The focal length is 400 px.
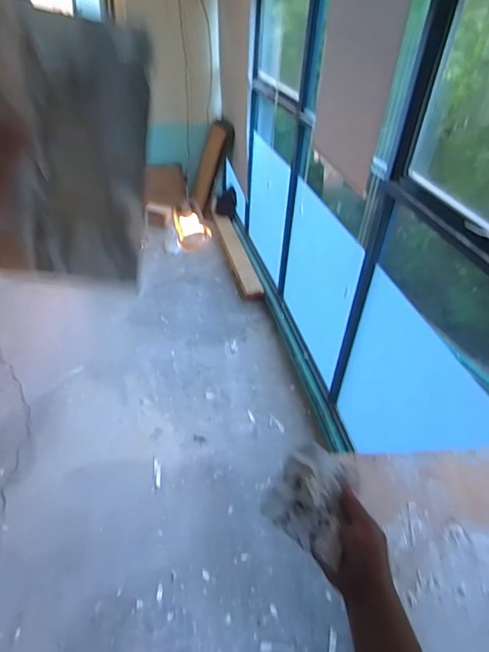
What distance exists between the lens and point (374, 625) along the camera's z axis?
1.504 feet

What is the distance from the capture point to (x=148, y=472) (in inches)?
102.62

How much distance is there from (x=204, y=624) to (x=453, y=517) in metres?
1.787

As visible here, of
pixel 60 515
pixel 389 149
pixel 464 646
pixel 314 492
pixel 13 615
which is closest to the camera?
pixel 314 492

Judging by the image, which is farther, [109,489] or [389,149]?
[109,489]

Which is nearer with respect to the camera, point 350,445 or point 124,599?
point 124,599

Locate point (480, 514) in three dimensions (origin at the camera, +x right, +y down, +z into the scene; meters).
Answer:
(0.466, 0.372, 0.791)

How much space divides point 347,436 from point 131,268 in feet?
8.276

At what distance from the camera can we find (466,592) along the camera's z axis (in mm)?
664

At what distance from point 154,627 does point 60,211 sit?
2.328 meters

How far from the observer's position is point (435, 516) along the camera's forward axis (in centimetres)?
76.2

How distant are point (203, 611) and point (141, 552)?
1.525 feet

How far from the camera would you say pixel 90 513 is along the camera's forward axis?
2.426 metres

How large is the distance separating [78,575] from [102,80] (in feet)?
8.440

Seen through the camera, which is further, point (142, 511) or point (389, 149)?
point (142, 511)

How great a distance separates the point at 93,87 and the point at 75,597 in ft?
8.350

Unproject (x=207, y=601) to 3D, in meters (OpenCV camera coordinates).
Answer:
(-0.192, 1.429, 2.085)

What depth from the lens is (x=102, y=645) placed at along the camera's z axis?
1.937 meters

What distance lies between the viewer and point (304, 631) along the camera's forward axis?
1985mm

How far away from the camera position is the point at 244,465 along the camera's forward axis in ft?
8.621

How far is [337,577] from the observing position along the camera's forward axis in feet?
1.590

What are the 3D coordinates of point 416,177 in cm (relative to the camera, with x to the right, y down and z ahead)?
(76.3, -65.9, 177.9)

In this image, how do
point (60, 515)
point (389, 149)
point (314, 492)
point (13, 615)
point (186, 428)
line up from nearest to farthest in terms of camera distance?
point (314, 492), point (389, 149), point (13, 615), point (60, 515), point (186, 428)
